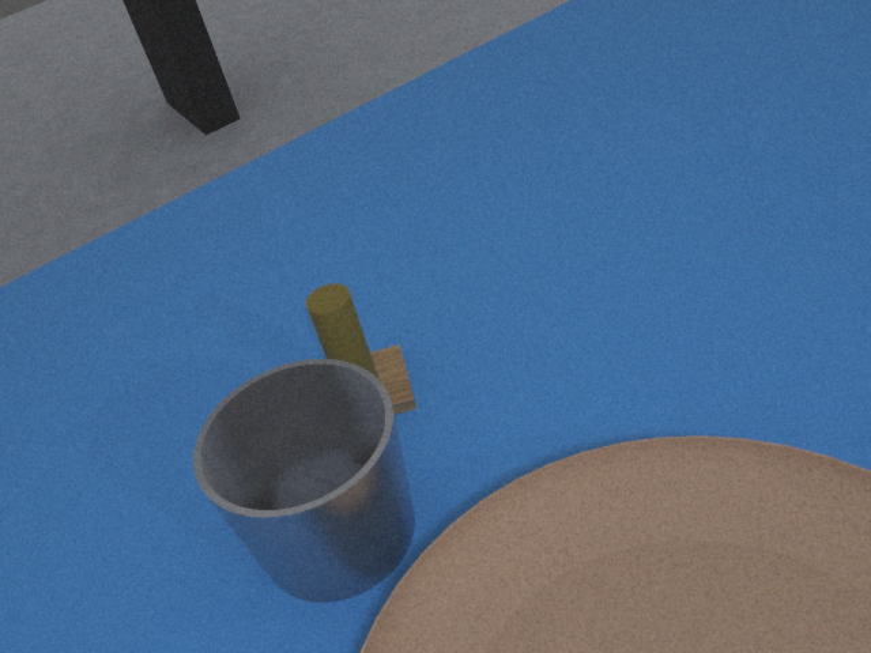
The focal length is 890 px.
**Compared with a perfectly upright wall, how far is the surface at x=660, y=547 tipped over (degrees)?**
88°

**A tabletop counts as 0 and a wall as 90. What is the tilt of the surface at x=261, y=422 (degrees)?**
85°

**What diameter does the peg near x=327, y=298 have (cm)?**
2 centimetres

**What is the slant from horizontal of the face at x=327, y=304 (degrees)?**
1°

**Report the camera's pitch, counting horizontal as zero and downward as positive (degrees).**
41°

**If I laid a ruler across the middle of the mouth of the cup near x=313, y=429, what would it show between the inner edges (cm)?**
8 centimetres

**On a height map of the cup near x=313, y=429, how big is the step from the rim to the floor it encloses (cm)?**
6 centimetres

